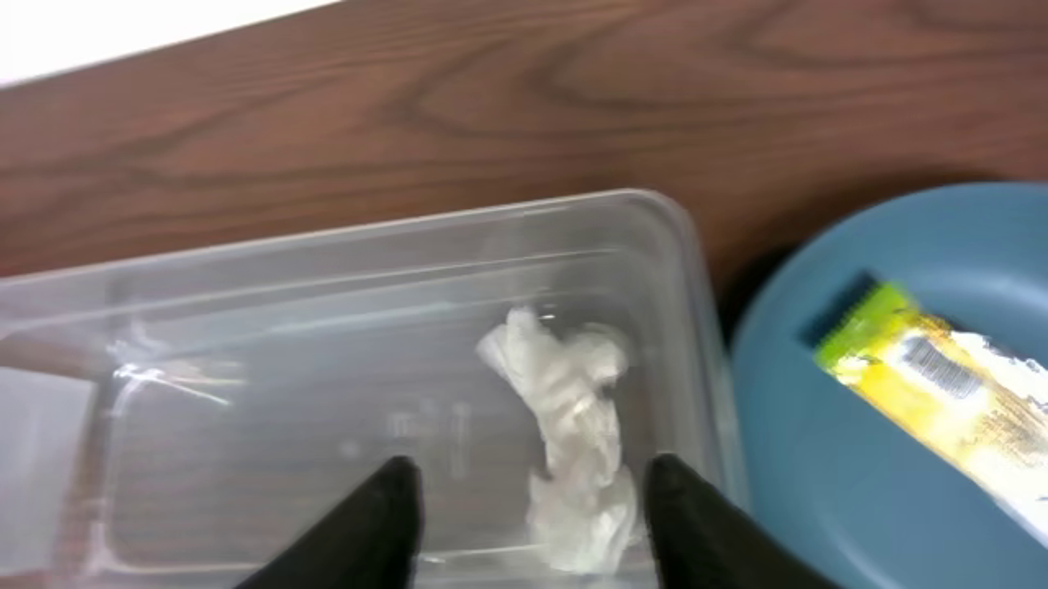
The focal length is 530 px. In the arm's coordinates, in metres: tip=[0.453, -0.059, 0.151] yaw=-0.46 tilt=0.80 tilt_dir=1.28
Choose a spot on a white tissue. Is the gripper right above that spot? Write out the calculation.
White tissue: at (559, 370)
Going straight down, the gripper lands at: (578, 479)
Error right in the image ≈ -0.008 m
Error up in the image ≈ 0.045 m
Image right, in the arm's axes = (cos(yaw), sin(yaw)) = (cos(-0.46), sin(-0.46)) = (0.896, -0.444)
Image up, in the arm's axes = (-sin(yaw), cos(yaw)) = (0.444, 0.896)
Move = error right × image right + error up × image up = -0.008 × (0.896, -0.444) + 0.045 × (0.444, 0.896) = (0.013, 0.044) m
New position = tip + move = (0.453, -0.059) + (0.013, 0.044) = (0.466, -0.015) m
Length of the move = √(0.013² + 0.044²) = 0.046 m
Lined up (within 0.02 m)? 0.046 ≥ 0.02, so no
